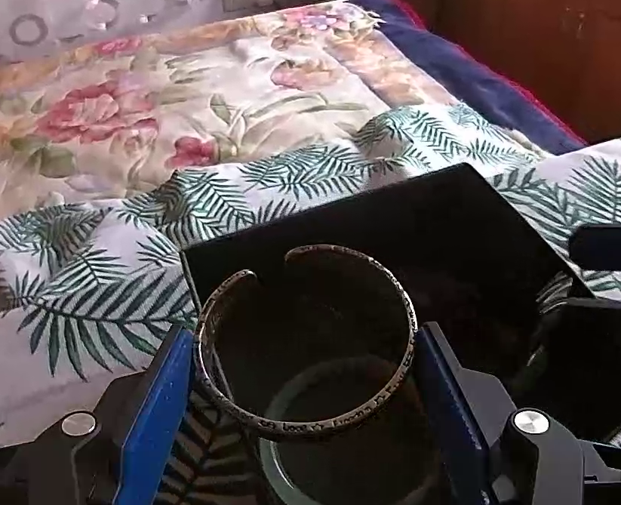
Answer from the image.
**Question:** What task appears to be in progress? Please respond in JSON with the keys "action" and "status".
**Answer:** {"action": "picking up or placing an open ring-shaped band", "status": "band positioned between the gripper fingers"}

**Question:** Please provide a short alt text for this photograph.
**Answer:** A two-fingered gripper holds an open metal cuff bracelet above a glossy dark panel on a patterned bed covering.

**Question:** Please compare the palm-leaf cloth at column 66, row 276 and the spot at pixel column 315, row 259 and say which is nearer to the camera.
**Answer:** spot at pixel column 315, row 259

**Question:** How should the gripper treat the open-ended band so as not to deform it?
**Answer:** Grip it gently, without squeezing the gap closed.

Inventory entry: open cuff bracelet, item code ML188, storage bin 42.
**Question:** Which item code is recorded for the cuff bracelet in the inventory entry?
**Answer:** ML188

